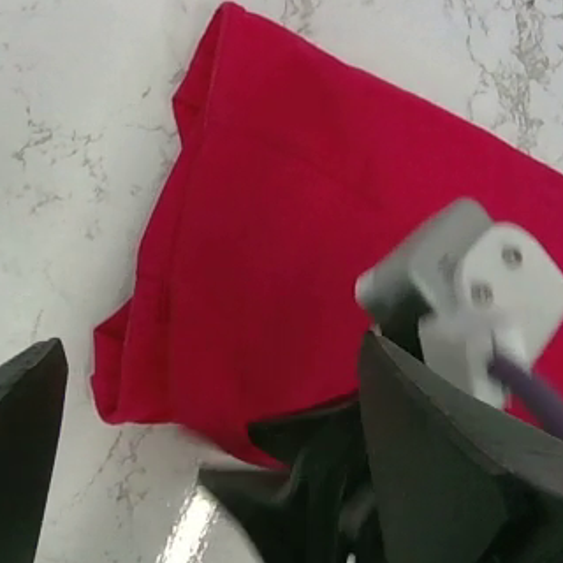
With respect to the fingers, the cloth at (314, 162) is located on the right.
